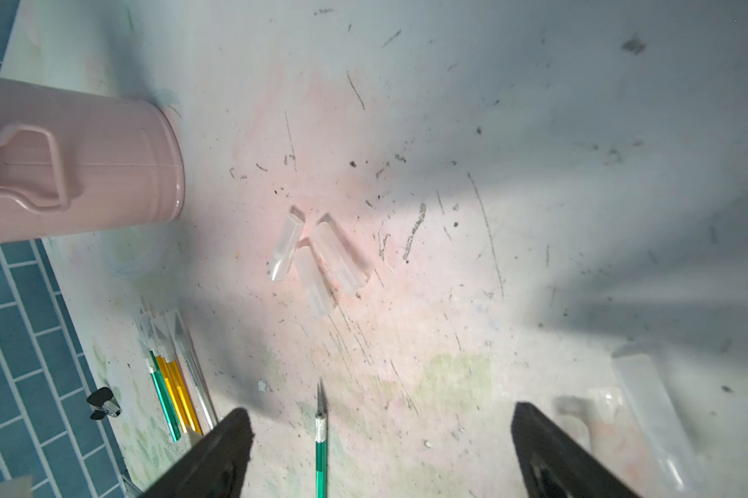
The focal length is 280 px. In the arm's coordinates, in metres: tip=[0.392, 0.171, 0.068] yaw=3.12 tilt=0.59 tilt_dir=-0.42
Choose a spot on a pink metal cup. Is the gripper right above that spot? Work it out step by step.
Pink metal cup: pixel (78, 161)
Spot straight below the gripper: (436, 338)
Error right in the picture ~ -0.206 m
Error up in the picture ~ 0.083 m
Picture right, in the arm's axes = (cos(yaw), sin(yaw)) = (cos(3.12), sin(3.12)) = (-1.000, 0.022)
Picture up, in the arm's axes = (-sin(yaw), cos(yaw)) = (-0.022, -1.000)
Move = error right * picture right + error up * picture up = -0.206 * (-1.000, 0.022) + 0.083 * (-0.022, -1.000) = (0.204, -0.088) m
Goal = tip + move = (0.392, 0.171) + (0.204, -0.088) = (0.596, 0.083) m
Distance to move = sqrt(0.204**2 + (-0.088)**2) = 0.222 m
Lined up (within 0.02 m)? 0.222 >= 0.02, so no
